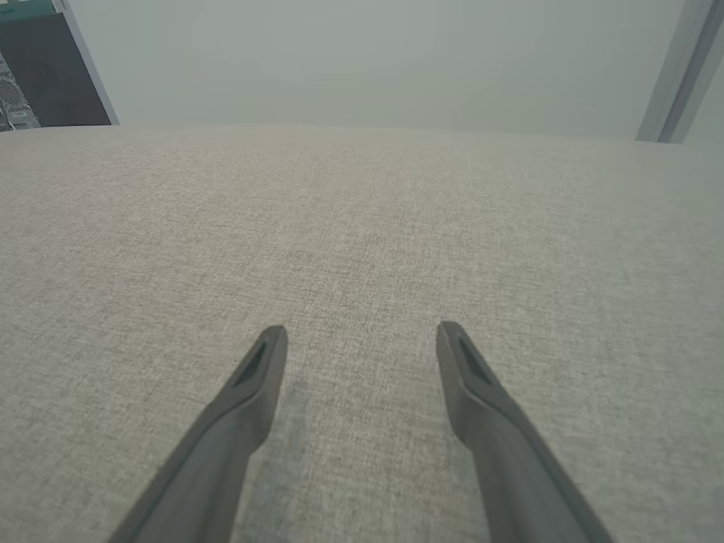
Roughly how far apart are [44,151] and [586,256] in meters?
0.42

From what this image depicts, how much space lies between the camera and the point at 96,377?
0.402 feet

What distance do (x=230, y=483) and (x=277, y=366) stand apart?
0.03 meters

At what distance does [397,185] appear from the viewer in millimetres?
215

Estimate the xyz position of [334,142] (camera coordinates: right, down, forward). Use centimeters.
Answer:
(-2.1, -9.7, 28.0)

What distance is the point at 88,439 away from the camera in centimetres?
10.7

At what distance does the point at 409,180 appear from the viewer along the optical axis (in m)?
0.22

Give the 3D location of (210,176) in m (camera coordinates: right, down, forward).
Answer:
(-0.099, -0.062, 0.242)

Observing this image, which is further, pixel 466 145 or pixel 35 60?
pixel 35 60

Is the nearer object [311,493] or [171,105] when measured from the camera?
[311,493]

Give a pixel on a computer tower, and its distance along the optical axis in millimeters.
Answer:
(33, 72), 948 millimeters

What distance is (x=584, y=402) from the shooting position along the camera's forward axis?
0.354ft

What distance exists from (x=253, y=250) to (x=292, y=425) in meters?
0.09

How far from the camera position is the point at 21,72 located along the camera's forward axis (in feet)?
3.01

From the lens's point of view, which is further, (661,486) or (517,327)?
(517,327)

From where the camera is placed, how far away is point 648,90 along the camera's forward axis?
494 mm

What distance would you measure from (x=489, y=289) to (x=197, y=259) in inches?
4.99

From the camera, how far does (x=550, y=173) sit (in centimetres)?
21.9
